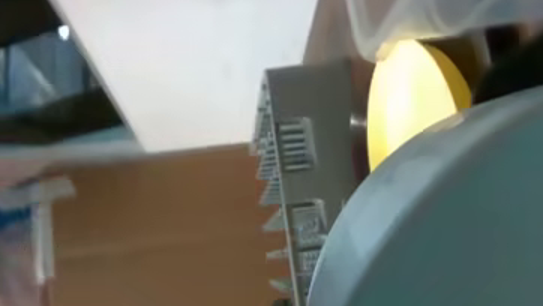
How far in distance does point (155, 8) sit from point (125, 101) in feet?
1.064

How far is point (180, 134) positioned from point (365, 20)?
102.1 centimetres

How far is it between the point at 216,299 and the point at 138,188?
1.113ft

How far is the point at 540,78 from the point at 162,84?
78.8 cm

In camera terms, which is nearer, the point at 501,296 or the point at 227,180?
the point at 501,296

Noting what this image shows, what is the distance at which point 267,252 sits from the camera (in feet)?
3.918

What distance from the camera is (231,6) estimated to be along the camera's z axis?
70.8 centimetres

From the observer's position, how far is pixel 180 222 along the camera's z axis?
3.996 ft

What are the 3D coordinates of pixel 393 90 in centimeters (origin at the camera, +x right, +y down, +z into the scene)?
(10.1, -5.1, 39.8)

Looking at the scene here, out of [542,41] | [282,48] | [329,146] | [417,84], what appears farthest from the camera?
[282,48]

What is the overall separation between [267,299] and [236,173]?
12.69 inches

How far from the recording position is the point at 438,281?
4.63 inches

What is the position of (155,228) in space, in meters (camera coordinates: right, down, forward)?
(-0.284, 0.187, 1.215)

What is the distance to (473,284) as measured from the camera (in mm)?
120

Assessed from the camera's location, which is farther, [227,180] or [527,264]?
[227,180]

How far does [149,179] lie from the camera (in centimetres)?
125.1

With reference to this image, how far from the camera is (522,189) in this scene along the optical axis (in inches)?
4.37

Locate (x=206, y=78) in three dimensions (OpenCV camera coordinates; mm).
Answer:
(-119, -137, 913)

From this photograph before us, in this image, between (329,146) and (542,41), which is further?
(329,146)

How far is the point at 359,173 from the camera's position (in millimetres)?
548

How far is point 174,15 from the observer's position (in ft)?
2.346

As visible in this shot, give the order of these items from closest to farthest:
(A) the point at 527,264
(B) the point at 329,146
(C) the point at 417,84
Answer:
(A) the point at 527,264, (C) the point at 417,84, (B) the point at 329,146

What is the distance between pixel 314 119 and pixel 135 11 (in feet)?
1.039
